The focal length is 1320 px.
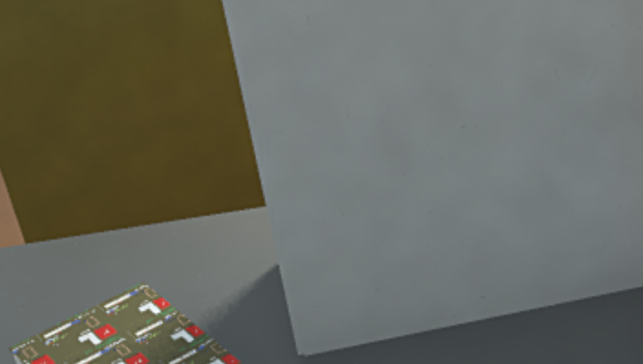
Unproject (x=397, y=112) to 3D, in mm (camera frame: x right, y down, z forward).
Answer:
(68, -63, 1198)

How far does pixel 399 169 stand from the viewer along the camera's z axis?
1227 mm

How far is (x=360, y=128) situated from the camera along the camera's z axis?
120.3 cm

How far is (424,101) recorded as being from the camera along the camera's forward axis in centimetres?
119.6

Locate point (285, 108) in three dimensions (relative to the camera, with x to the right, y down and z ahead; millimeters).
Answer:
(-31, -64, 1185)

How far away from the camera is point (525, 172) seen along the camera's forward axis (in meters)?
1.25

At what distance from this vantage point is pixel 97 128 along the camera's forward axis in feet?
6.23

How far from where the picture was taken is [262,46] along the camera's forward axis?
3.784ft

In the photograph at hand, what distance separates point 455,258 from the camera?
128.4 cm

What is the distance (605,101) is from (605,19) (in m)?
0.08

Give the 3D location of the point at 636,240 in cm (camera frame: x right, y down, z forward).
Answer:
(31.5, 5.8, 129.8)

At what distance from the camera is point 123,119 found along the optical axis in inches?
74.58

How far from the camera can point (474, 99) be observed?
120.1cm
